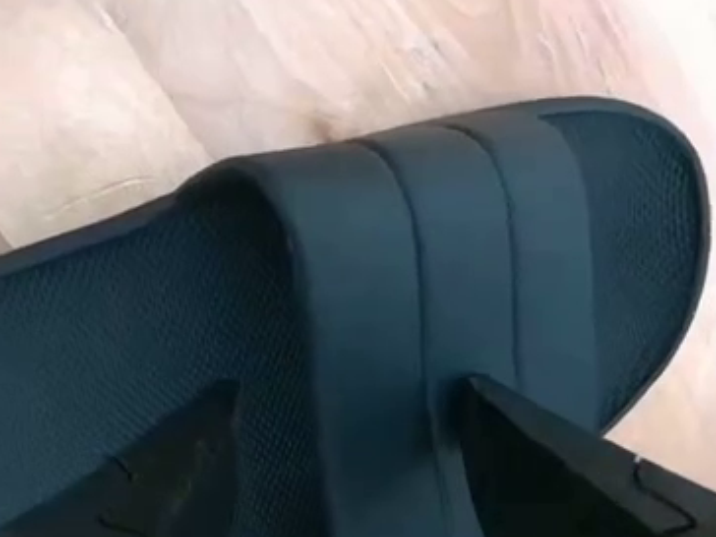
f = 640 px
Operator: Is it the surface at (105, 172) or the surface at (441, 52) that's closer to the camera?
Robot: the surface at (105, 172)
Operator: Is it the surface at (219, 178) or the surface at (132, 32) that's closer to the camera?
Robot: the surface at (219, 178)
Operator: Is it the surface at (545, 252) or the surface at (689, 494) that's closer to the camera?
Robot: the surface at (689, 494)
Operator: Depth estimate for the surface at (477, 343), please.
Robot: 116 mm
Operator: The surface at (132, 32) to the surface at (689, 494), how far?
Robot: 131 mm
